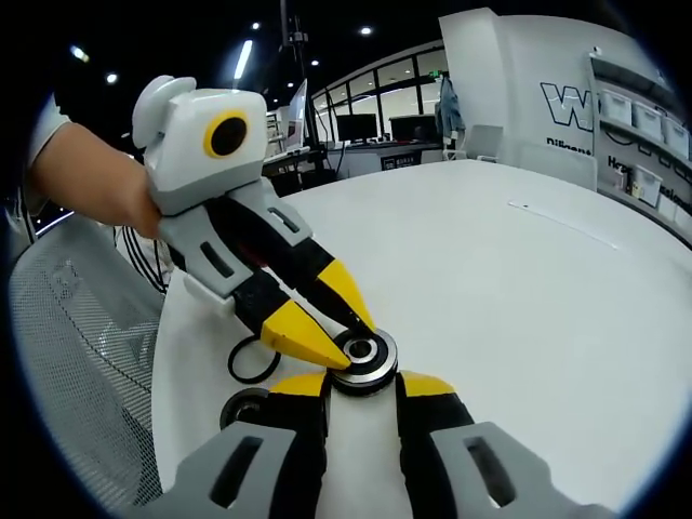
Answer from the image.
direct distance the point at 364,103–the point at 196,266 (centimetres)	462.7
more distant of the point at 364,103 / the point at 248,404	point at 364,103
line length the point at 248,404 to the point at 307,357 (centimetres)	4.6
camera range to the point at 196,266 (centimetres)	9.5
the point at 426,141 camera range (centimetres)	211.4
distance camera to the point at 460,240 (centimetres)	25.8
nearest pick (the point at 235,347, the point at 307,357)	point at 307,357
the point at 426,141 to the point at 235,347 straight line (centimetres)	255.3
